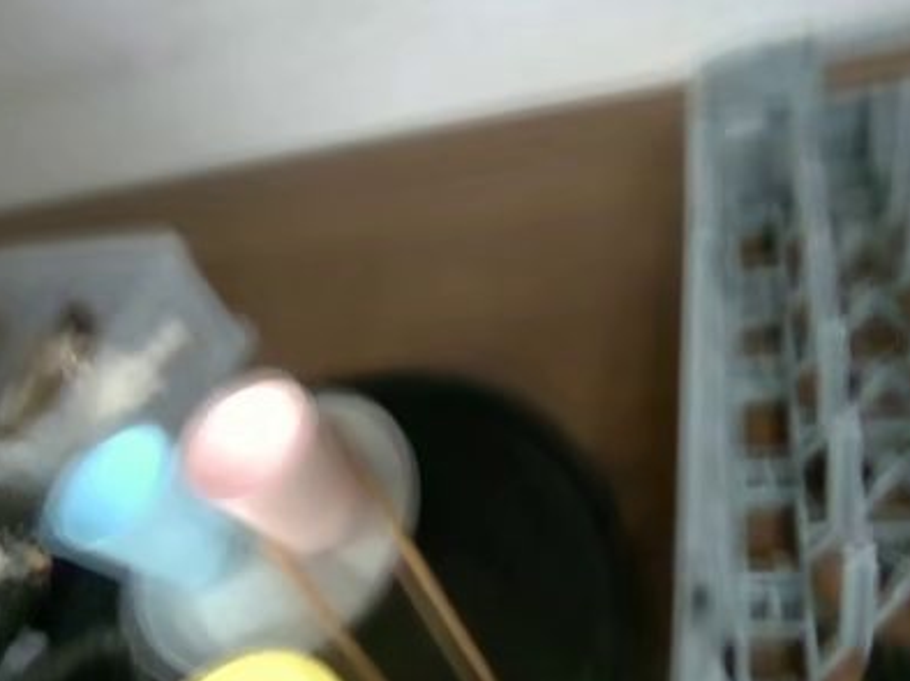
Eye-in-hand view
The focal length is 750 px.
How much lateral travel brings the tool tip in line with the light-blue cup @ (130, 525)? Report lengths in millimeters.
194 millimeters left
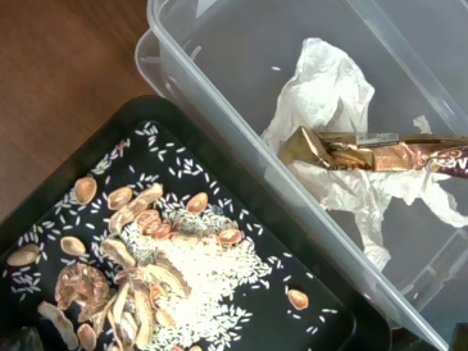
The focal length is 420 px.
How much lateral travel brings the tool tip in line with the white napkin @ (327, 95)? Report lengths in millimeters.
62 millimeters right
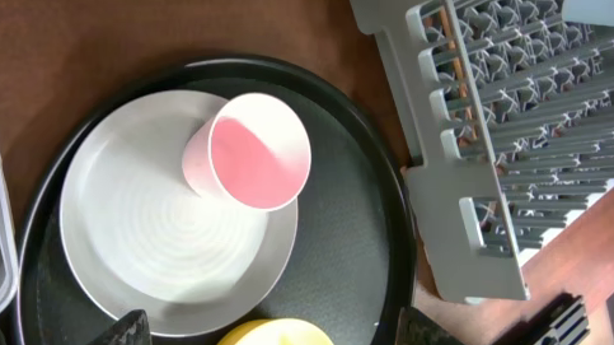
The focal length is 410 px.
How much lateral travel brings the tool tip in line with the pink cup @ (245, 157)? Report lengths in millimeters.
24 millimeters left
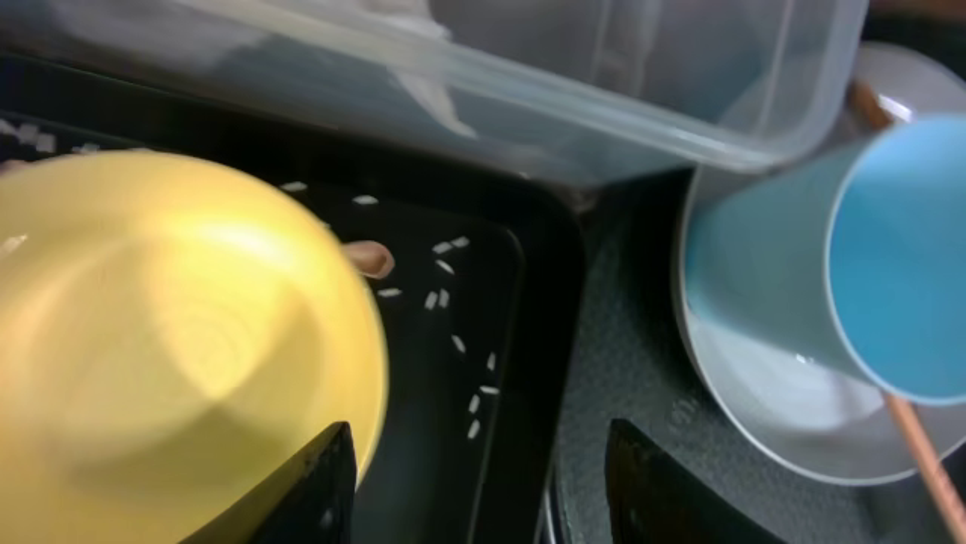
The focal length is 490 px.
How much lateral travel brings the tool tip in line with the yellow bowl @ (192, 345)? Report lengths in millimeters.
101 millimeters left
